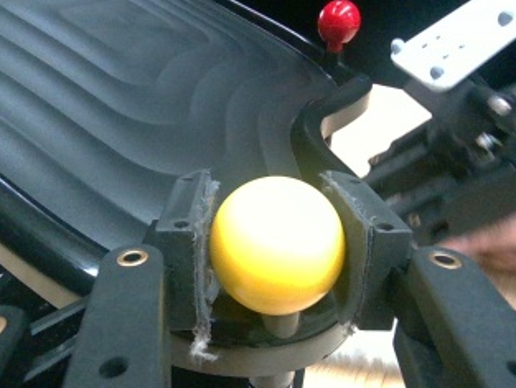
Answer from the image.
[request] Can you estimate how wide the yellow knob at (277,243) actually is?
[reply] Approx. 3.2 centimetres
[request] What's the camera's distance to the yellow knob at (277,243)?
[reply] Approx. 8.0 centimetres
